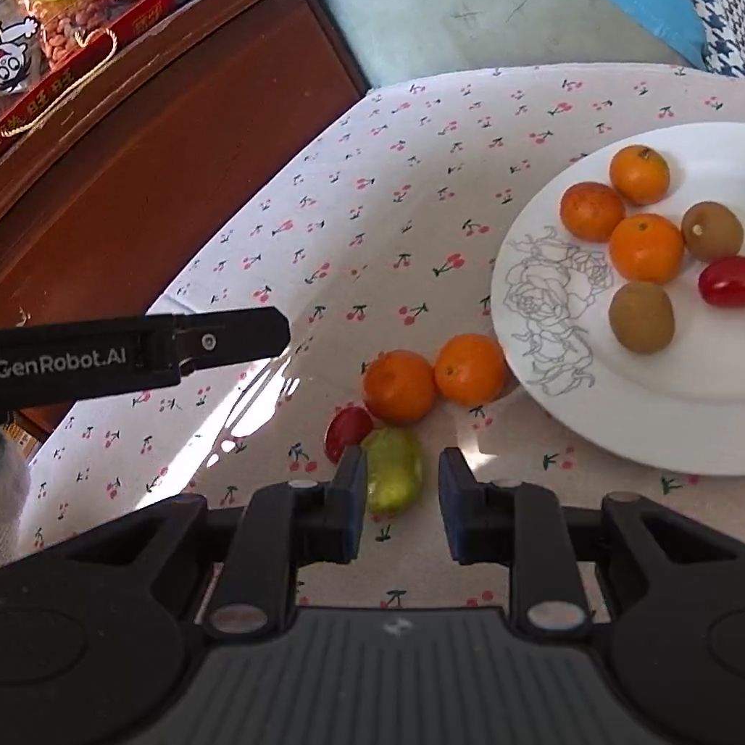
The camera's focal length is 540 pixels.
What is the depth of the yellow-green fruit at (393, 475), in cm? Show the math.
True size ≈ 3.3 cm
Opposite edges: (390, 428), (397, 514)
Size in pixels = √((397 − 390)² + (514 − 428)²) = 86 px
Distance = focal length × true size ÷ size in pixels = 540 × 3.3 ÷ 86 = 20.7 cm
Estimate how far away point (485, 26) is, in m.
0.375
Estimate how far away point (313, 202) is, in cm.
39.2
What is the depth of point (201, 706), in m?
0.041
